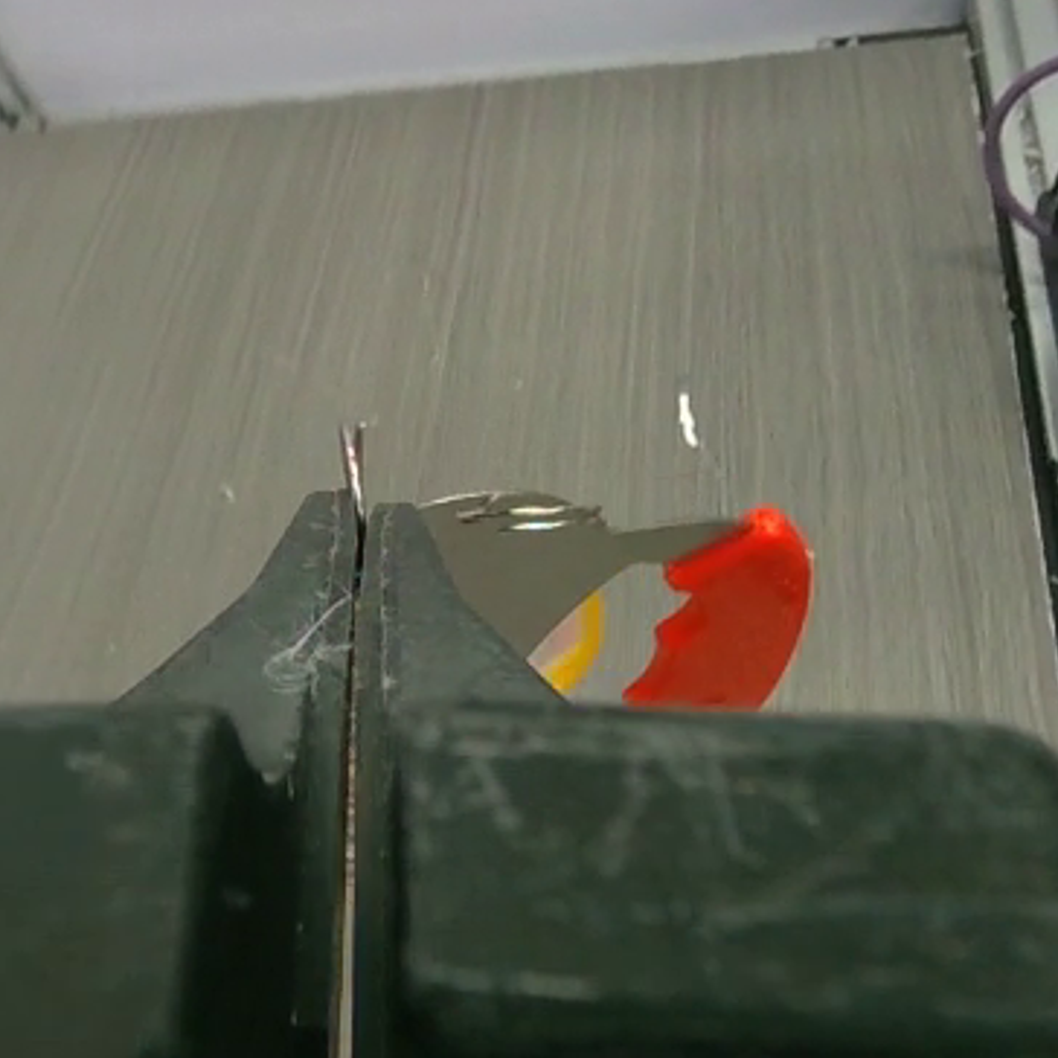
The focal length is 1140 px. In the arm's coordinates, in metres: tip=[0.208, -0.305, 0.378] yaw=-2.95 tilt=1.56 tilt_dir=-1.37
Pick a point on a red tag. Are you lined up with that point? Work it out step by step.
Red tag: at (731, 640)
Where the gripper would land, going straight down: (651, 1020)
Gap right in the picture ≈ 0.046 m
Gap up in the picture ≈ 0.000 m
Picture right, in the arm's axes = (cos(yaw), sin(yaw)) = (cos(-2.95), sin(-2.95)) = (-0.982, -0.190)
Picture up, in the arm's axes = (-sin(yaw), cos(yaw)) = (0.190, -0.982)
Move = gap right × picture right + gap up × picture up = 0.046 × (-0.982, -0.190) + 0.000 × (0.190, -0.982) = (-0.045, -0.009) m
Goal = tip + move = (0.208, -0.305) + (-0.045, -0.009) = (0.163, -0.314) m
Distance to move = √((-0.045)² + (-0.009)²) = 0.046 m
Lined up (within 0.02 m)? 0.046 ≥ 0.02, so no
